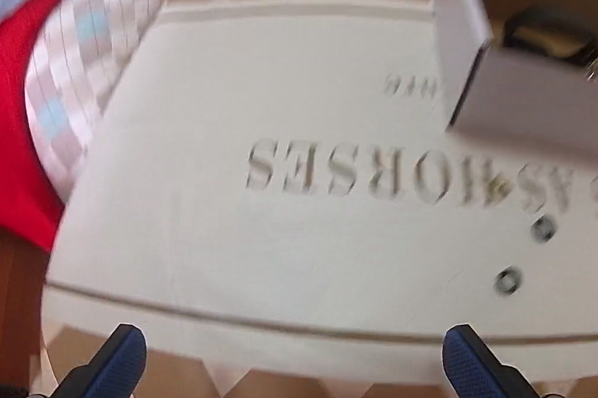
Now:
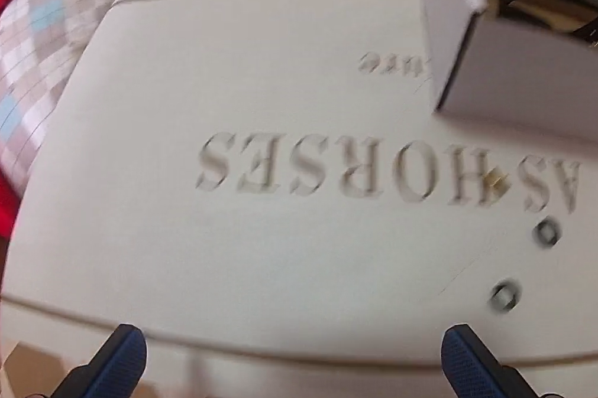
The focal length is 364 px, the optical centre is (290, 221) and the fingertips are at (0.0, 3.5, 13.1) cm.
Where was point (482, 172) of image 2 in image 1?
[488, 178]
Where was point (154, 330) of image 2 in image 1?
[199, 309]
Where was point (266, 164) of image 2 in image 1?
[306, 168]
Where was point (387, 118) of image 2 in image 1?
[407, 131]
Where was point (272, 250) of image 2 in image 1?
[311, 241]
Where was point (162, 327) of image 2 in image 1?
[206, 307]
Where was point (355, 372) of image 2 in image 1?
[382, 344]
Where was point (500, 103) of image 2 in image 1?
[504, 119]
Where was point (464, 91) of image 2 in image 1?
[473, 109]
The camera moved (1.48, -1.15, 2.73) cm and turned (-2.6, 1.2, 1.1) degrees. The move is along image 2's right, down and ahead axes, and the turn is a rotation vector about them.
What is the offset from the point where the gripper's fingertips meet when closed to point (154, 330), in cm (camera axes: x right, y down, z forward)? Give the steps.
Match in image 1: (199, 309)
Lens distortion: too large to triangulate
Depth ≈ 15.4 cm
Right of the camera ≈ -6.3 cm
Down from the camera ≈ 5.0 cm
Offset = (right, down, depth) - fingertips = (-6.3, 5.0, 15.4) - (0.0, 3.5, 13.1) = (-6.3, 1.5, 2.3) cm
Between the fingers? no
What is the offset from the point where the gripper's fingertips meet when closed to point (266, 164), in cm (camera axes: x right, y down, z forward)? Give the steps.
Match in image 1: (306, 168)
Lens distortion: small
Corrected for the turn = (306, 168) rotated by (2.6, -1.2, -1.1) degrees = (297, 151)
Shift in x = 297 - 266 = 31 px
Pixels from centre = 297 - 290 = 7 px
Depth = (focal length * move right - pixels from centre * move ahead) / shift = (364 * 1.48 - 7 * 2.73) / 31 = (538.72 - 19.11) / 31 = 519.61 / 31 = 16.8 cm
Right of the camera = (x - centre x) * depth / focal length = (266 - 290) * 16.8 / 364 = -1.1 cm
Down from the camera = (y - centre y) * depth / focal length = (164 - 221) * 16.8 / 364 = -2.6 cm
Offset = (right, down, depth) - fingertips = (-1.1, -2.6, 16.8) - (0.0, 3.5, 13.1) = (-1.1, -6.1, 3.7) cm
Between the fingers? no
